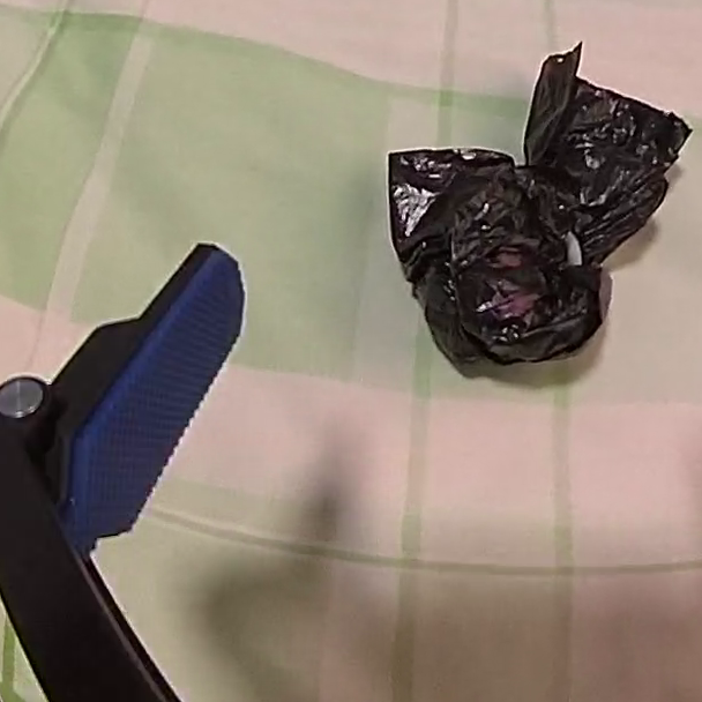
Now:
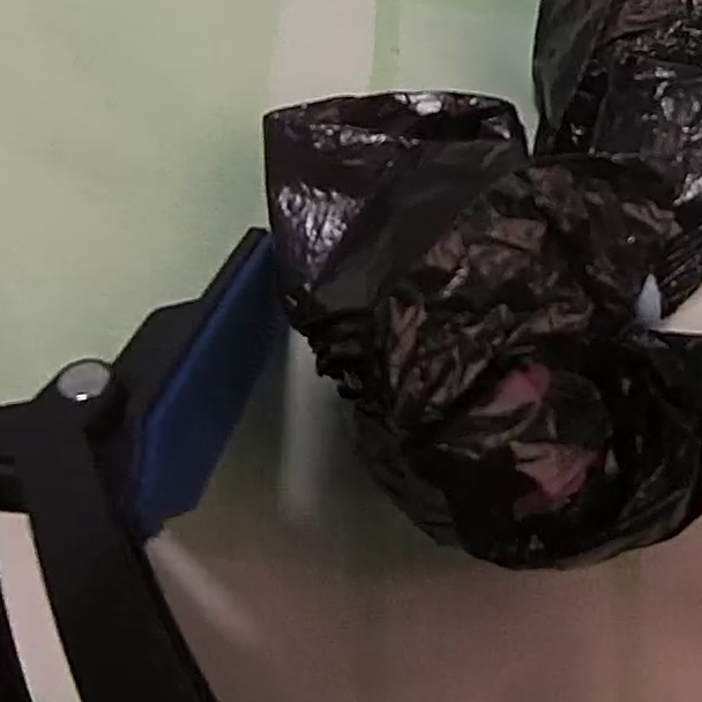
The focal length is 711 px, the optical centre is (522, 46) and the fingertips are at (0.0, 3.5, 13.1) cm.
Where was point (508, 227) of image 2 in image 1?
[504, 193]
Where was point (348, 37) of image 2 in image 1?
[423, 124]
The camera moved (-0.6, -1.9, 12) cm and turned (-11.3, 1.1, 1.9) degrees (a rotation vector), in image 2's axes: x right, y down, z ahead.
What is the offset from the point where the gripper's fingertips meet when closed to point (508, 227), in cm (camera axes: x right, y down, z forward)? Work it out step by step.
In image 1: (504, 193)
Lens distortion: small
Without the rotation = (504, 193) rotated by (11.3, -1.1, -1.9) degrees = (493, 52)
Parallax in y = 52 - 227 = -175 px
Pixels from centre = 52 - 46 = 6 px
Depth = (focal length * move down - pixels from centre * move ahead) / parallax = (711 * (-1.9) - 6 * 12) / (-175) = (-1350.9 - 72) / (-175) = -1422.9 / (-175) = 8.1 cm
Right of the camera = (x - centre x) * depth / focal length = (508 - 522) * 8.1 / 711 = -0.2 cm
Down from the camera = (y - centre y) * depth / focal length = (227 - 46) * 8.1 / 711 = 2.1 cm
Offset = (right, down, depth) - fingertips = (-0.2, 2.1, 8.1) - (0.0, 3.5, 13.1) = (-0.2, -1.4, -5.0) cm
Would the fingertips close on that exact spot? no
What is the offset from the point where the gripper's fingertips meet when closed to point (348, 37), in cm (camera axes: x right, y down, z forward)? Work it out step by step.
In image 1: (423, 124)
Lens distortion: small
Without the rotation = (423, 124) rotated by (11.3, -1.1, -1.9) degrees = (410, -13)
Parallax in x = 410 - 348 = 62 px
Pixels from centre = 410 - 522 = -112 px
Depth = (focal length * move right - pixels from centre * move ahead) / parallax = (711 * (-0.6) - (-112) * 12) / 62 = (-426.6 - (-1344)) / 62 = 917.4 / 62 = 14.8 cm
Right of the camera = (x - centre x) * depth / focal length = (348 - 522) * 14.8 / 711 = -3.6 cm
Down from the camera = (y - centre y) * depth / focal length = (37 - 46) * 14.8 / 711 = -0.2 cm
Offset = (right, down, depth) - fingertips = (-3.6, -0.2, 14.8) - (0.0, 3.5, 13.1) = (-3.6, -3.7, 1.7) cm
Would the fingertips close on that exact spot? no
